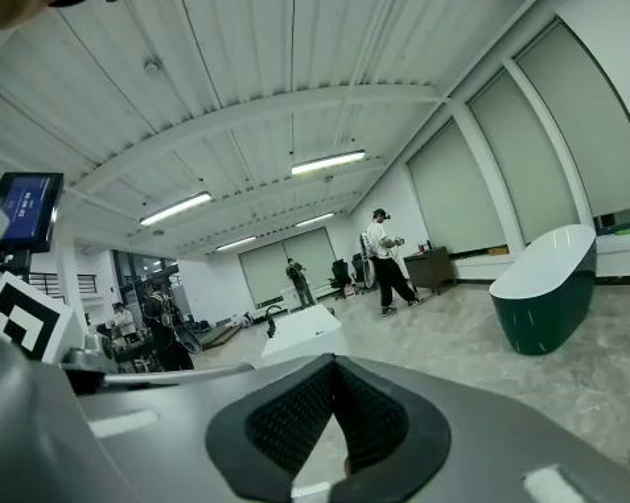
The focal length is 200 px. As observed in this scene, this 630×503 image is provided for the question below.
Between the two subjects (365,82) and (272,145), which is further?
(272,145)

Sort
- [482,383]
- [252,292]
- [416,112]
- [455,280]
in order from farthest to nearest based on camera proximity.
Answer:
[252,292]
[455,280]
[416,112]
[482,383]

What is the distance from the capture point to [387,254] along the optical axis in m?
2.873

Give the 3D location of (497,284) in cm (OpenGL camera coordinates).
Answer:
(138.9, -25.0, -115.9)

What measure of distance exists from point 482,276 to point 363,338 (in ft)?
6.776

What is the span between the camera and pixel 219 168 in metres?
2.604

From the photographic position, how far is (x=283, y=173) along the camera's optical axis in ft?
10.963

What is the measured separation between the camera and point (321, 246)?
16.823 feet

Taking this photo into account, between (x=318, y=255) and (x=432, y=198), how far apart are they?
2.982 m

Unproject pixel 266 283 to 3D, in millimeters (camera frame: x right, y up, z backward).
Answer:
(-1255, -802, -5036)

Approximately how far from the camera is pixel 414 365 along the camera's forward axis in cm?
146.1

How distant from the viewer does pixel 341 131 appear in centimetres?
259.4

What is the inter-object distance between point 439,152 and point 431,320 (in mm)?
2601

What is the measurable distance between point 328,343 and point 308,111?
246.5 cm

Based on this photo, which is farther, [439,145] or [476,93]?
[439,145]

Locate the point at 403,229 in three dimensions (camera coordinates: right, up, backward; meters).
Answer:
(2.002, 0.523, -4.247)

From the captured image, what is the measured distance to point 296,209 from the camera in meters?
4.916

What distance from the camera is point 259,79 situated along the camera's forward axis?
1.491 meters

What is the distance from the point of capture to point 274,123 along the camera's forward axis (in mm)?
2123

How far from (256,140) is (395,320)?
3069 millimetres

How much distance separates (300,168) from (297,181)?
0.888 m

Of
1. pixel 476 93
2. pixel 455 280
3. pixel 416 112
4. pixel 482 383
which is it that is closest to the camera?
pixel 482 383

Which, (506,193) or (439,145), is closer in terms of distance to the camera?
(506,193)
